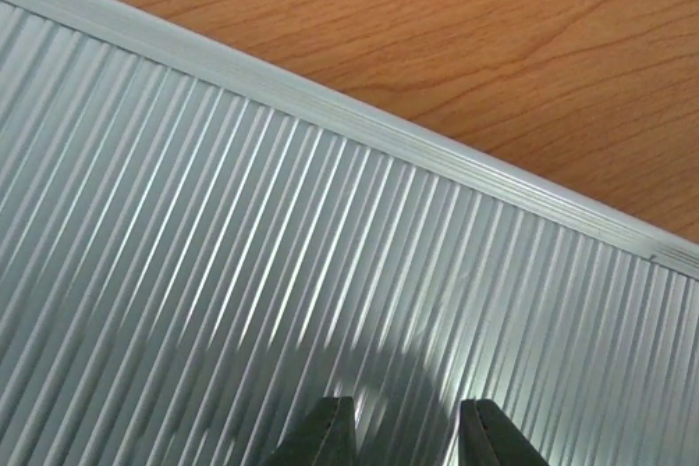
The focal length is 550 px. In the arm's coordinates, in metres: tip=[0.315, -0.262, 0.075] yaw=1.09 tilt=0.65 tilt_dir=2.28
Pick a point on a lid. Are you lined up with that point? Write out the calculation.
Lid: at (242, 221)
Going straight down, the gripper lands at: (394, 423)
Gap right in the image ≈ -0.030 m
Gap up in the image ≈ 0.038 m
Image right, in the arm's axes = (cos(yaw), sin(yaw)) = (cos(1.09), sin(1.09)) = (0.462, 0.887)
Image up, in the arm's axes = (-sin(yaw), cos(yaw)) = (-0.887, 0.462)
Move = gap right × image right + gap up × image up = -0.030 × (0.462, 0.887) + 0.038 × (-0.887, 0.462) = (-0.048, -0.009) m
Target = tip + move = (0.315, -0.262) + (-0.048, -0.009) = (0.267, -0.271) m
Distance to move = √((-0.048)² + (-0.009)²) = 0.049 m
Lined up (within 0.02 m)? 0.049 ≥ 0.02, so no
